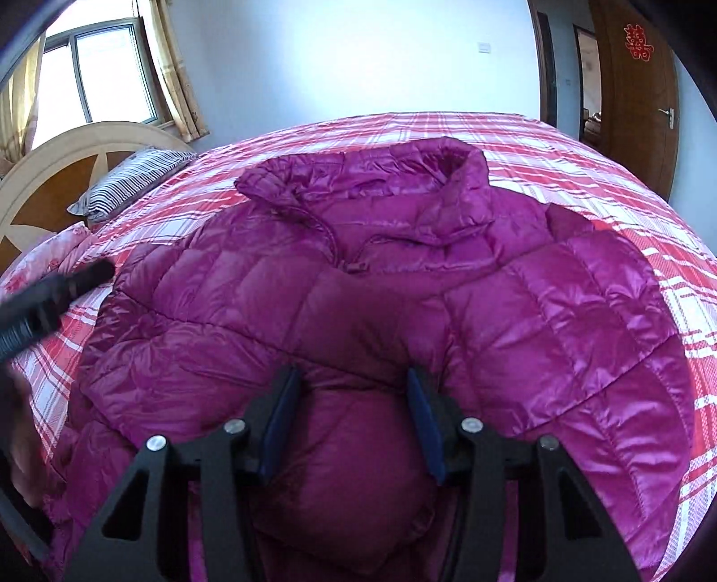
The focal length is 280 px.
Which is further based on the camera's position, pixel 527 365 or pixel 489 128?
pixel 489 128

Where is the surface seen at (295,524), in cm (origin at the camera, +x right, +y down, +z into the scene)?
(-1.9, 7.8, 7.4)

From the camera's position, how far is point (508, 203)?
0.20 metres

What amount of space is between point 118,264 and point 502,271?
53.9 centimetres

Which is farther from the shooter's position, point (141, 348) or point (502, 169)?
point (502, 169)

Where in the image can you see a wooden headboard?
(54, 179)

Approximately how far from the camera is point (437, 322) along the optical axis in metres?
0.13

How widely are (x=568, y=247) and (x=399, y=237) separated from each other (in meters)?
0.12

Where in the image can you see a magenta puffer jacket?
[403, 287]

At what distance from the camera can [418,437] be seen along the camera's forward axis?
0.323 ft

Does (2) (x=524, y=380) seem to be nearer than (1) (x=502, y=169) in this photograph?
Yes

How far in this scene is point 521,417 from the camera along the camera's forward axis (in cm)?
9.4

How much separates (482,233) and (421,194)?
0.307ft

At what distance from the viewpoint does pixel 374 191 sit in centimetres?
25.7

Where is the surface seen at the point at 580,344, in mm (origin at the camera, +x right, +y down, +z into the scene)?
(115, 18, 100)

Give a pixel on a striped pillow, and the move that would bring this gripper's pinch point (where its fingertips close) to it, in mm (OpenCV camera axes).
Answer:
(130,179), offset (-913, -568, 652)

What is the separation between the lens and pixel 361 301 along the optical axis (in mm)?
134

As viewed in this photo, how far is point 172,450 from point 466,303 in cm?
14.6

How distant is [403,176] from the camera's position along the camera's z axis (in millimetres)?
254

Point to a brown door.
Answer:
[637,90]

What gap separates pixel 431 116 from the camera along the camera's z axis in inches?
30.74
